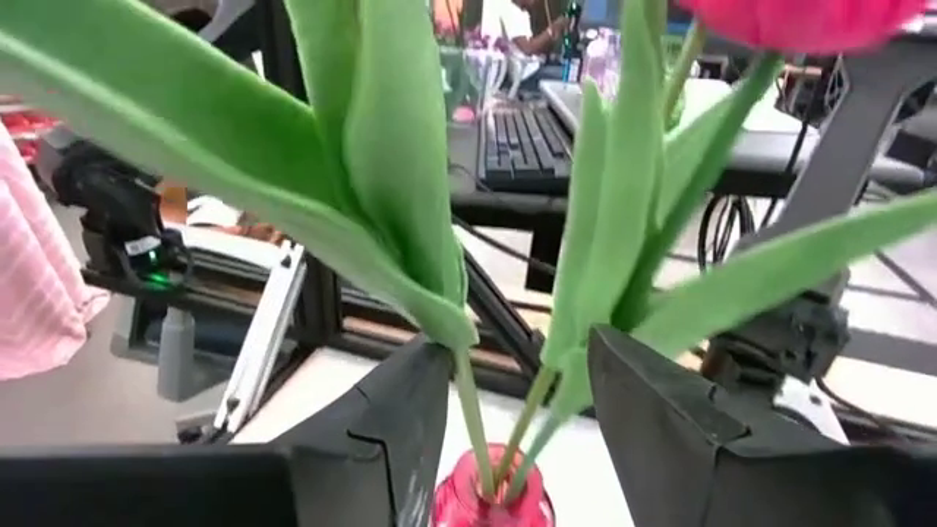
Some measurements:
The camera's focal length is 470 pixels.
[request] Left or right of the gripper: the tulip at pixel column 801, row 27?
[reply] right
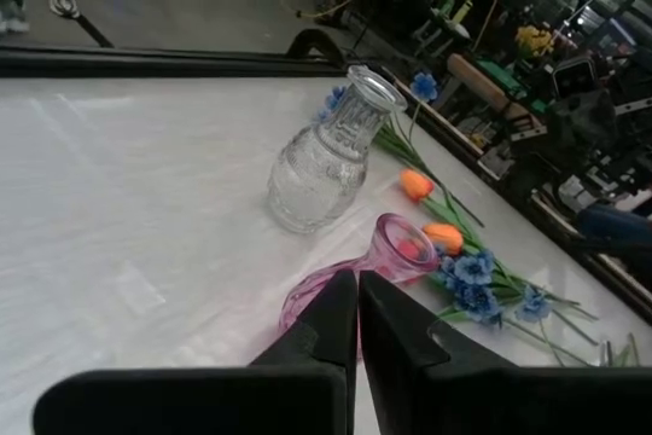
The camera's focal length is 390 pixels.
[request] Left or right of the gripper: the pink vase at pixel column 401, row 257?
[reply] right
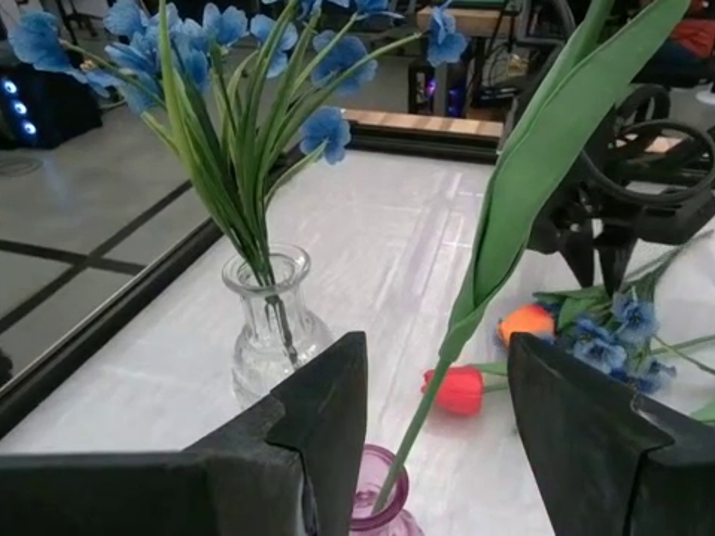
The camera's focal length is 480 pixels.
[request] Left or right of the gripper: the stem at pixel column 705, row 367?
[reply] right
